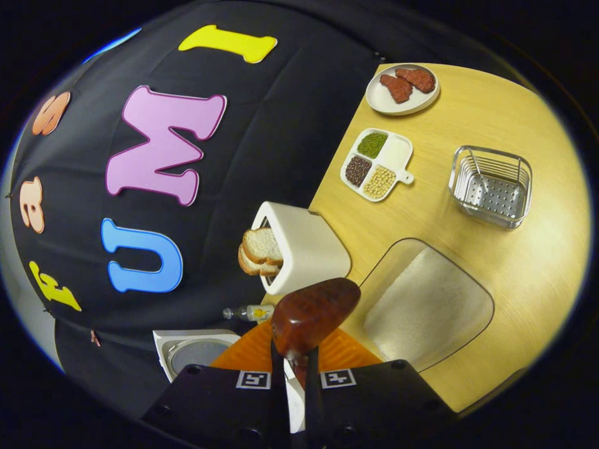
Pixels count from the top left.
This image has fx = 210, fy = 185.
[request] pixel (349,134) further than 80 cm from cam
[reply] no
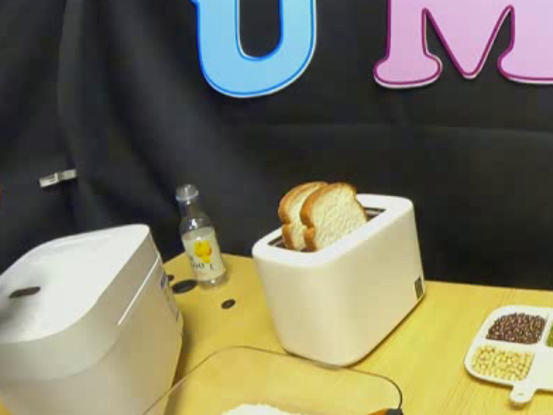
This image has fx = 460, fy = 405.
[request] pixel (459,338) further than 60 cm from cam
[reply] no
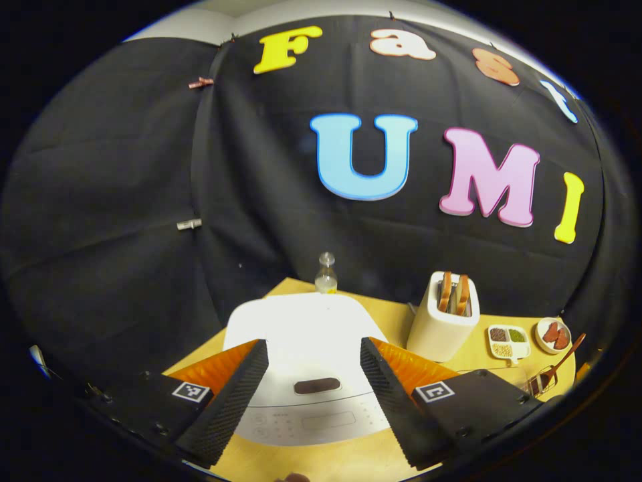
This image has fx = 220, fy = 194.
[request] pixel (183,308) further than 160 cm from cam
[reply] no
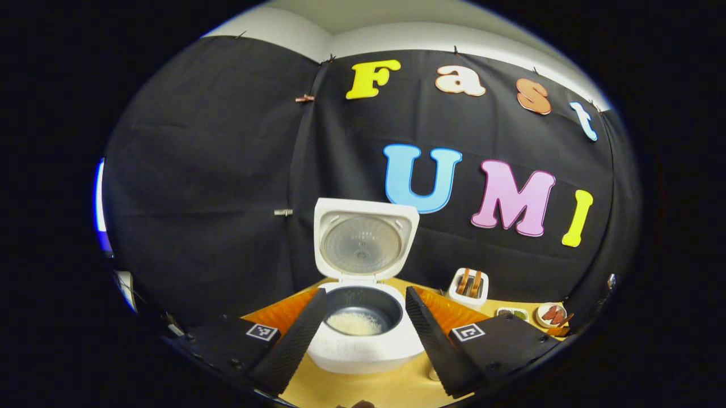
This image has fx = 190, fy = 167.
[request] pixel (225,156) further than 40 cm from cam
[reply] yes
